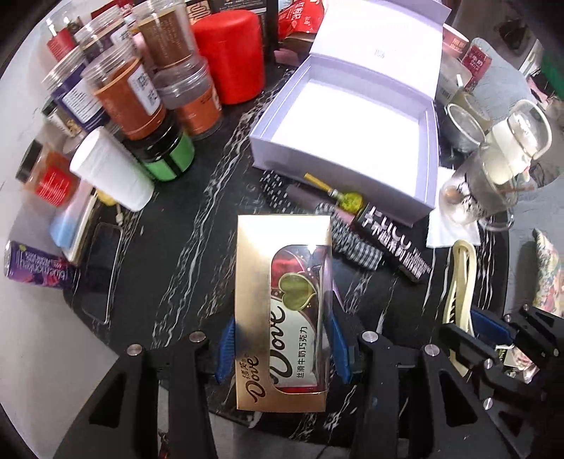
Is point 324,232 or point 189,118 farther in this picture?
point 189,118

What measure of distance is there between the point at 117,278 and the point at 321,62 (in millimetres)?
464

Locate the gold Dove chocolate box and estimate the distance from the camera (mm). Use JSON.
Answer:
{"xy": [284, 314], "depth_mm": 89}

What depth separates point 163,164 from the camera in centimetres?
23.3

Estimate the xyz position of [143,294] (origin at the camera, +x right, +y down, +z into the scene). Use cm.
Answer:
(-17.6, 7.1, 23.2)

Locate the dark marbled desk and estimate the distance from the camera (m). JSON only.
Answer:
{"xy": [183, 247], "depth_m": 0.247}

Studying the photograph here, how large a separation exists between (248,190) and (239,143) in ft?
0.263

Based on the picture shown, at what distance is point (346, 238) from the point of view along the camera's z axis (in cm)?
21.9

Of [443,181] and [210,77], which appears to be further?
[443,181]

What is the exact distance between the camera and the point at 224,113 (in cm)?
30.1

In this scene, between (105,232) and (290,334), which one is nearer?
(290,334)

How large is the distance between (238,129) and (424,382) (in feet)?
1.118

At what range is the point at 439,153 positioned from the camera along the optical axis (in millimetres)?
277

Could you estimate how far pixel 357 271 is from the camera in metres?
0.235

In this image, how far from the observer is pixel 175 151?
0.753 feet

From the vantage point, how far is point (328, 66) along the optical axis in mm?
273

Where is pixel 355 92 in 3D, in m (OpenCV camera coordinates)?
(0.132, -0.259, 0.304)

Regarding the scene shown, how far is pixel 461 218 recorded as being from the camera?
0.221 metres

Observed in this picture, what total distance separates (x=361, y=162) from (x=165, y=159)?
0.832 ft
